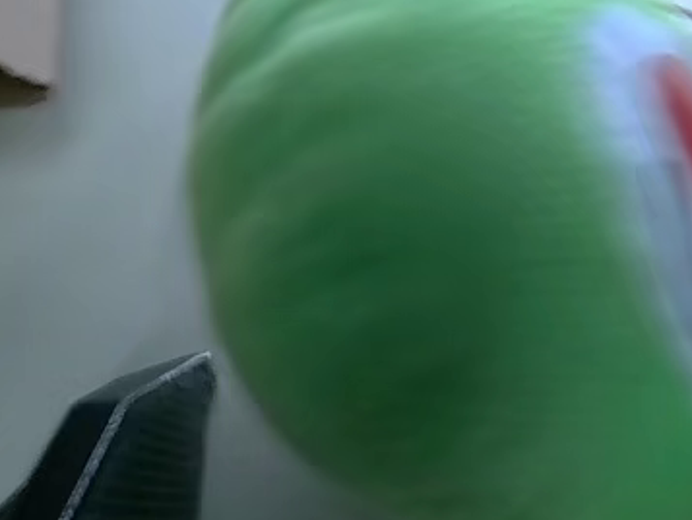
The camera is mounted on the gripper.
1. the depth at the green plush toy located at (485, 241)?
Maybe 6.8 centimeters.
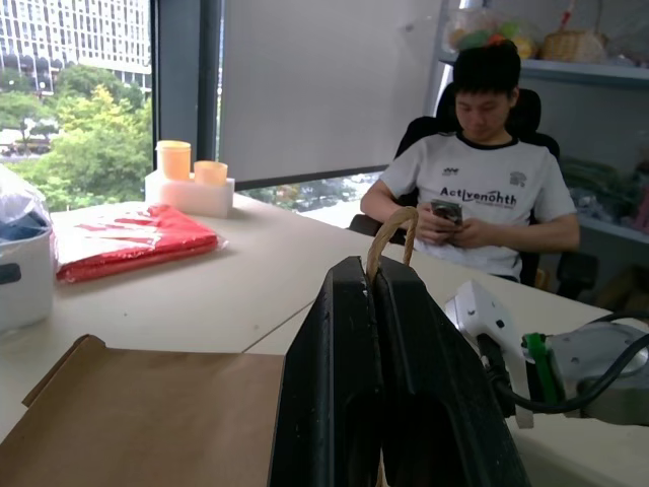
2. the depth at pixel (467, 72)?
Maybe 90.7 centimeters.
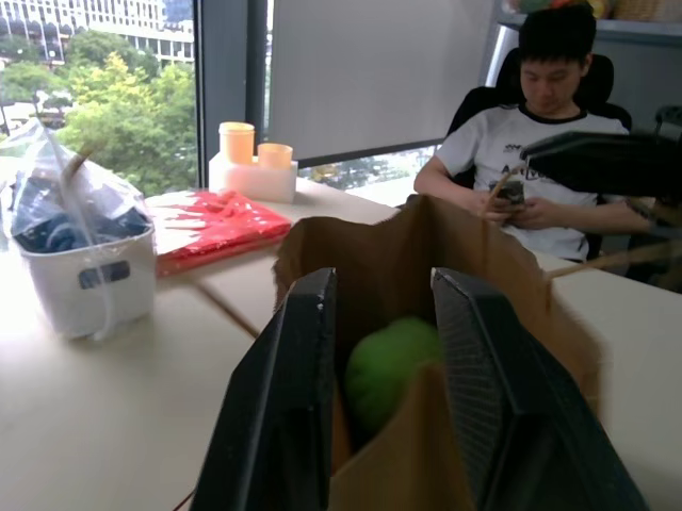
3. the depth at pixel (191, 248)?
Maybe 50.9 centimeters.
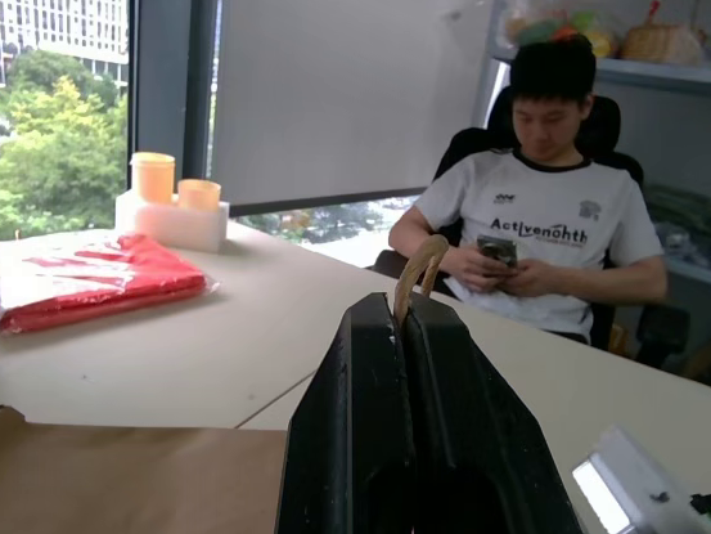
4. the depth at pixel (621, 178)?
Maybe 96.9 centimeters.
